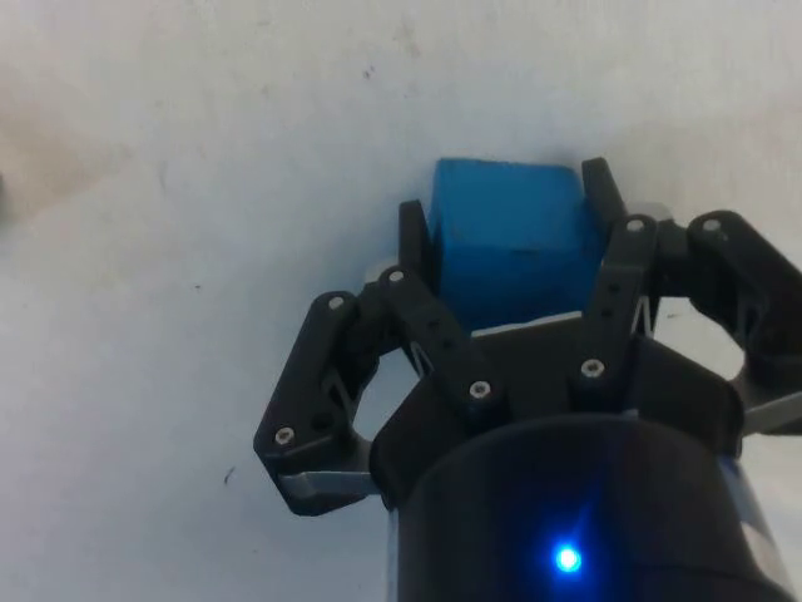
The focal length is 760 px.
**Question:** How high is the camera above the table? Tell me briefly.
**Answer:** The lens's height over the table is 0.23 m.

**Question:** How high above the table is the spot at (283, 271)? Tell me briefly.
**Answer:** Measured up from the table, the spot at (283, 271) is at 0.00 m.

